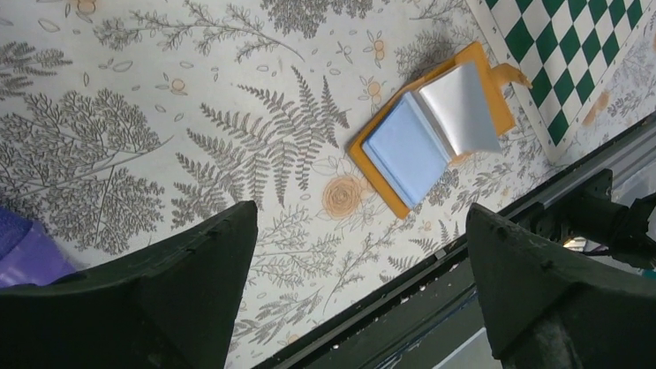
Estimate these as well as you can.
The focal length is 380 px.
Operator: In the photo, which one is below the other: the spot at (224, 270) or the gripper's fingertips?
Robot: the spot at (224, 270)
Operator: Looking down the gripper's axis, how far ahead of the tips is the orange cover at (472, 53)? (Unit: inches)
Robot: 8.3 inches
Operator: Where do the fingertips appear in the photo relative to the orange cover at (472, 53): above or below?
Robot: below
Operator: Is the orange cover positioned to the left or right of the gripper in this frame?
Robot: right
